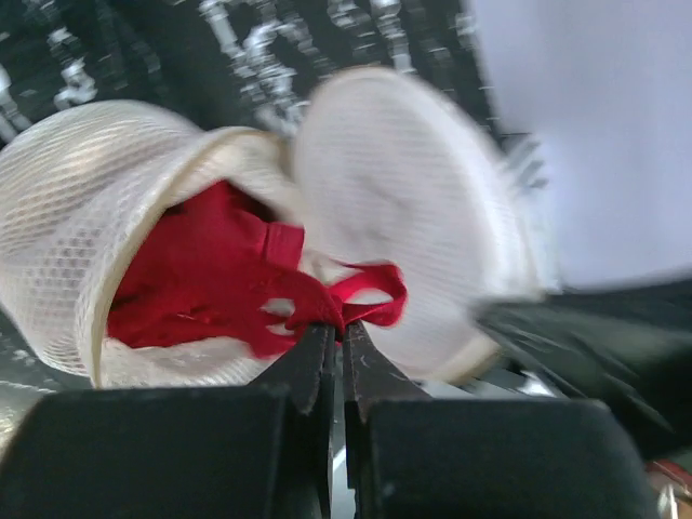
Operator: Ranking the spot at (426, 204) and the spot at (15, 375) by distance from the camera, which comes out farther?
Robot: The more distant is the spot at (15, 375).
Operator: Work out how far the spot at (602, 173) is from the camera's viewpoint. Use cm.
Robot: Roughly 54.3 centimeters from the viewpoint.
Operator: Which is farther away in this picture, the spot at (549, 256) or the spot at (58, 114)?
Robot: The spot at (549, 256), I'd say.
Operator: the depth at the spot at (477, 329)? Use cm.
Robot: I'd estimate 18.0 centimeters.
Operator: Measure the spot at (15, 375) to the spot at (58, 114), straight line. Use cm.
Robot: 16.4 centimeters
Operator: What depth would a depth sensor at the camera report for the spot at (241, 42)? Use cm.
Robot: It's roughly 31.3 centimeters from the lens.
